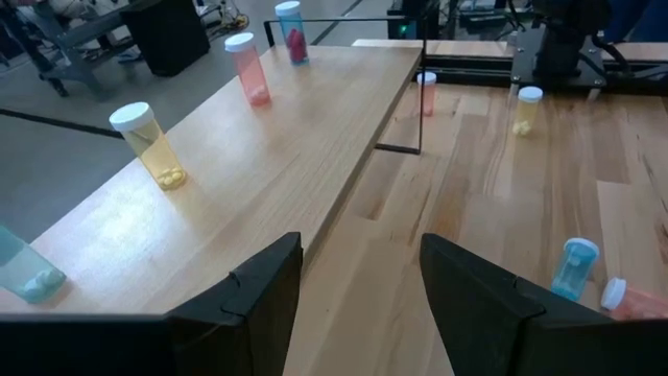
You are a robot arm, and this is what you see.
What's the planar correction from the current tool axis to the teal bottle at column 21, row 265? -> 7.4 inches left, then 1.9 inches down.
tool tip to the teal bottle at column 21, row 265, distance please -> 8.0 inches.
